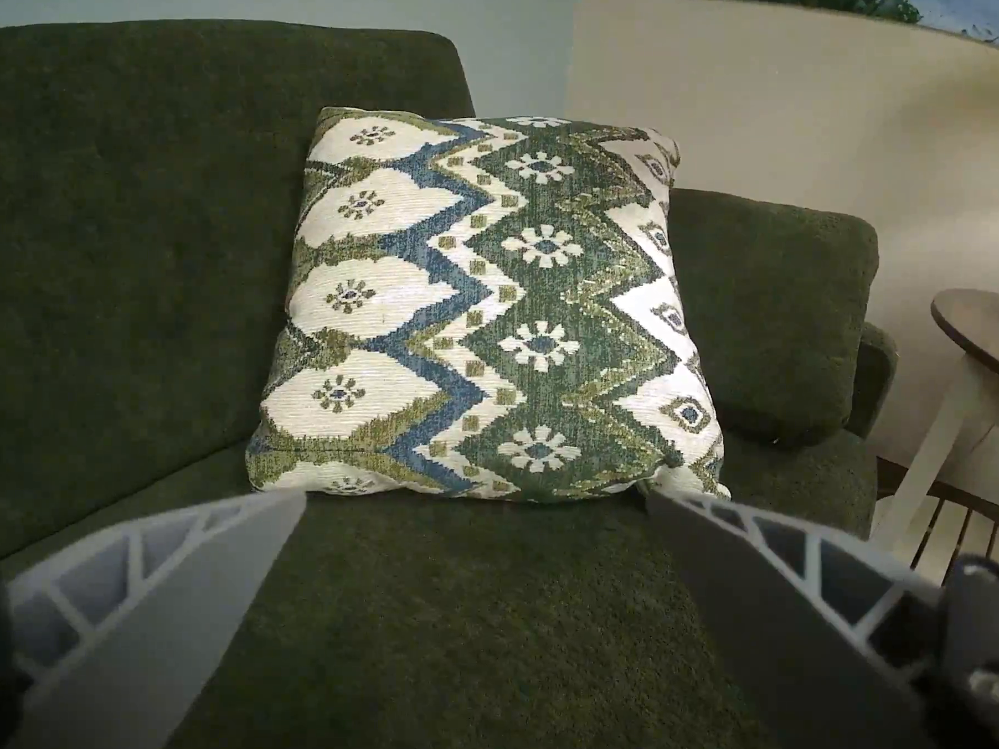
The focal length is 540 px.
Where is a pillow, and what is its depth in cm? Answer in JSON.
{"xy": [483, 338], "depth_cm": 41.1}
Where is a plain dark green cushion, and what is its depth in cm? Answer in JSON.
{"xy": [773, 277], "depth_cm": 56.0}
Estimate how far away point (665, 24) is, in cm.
143.0
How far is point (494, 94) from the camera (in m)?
1.414
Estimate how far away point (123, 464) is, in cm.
44.9
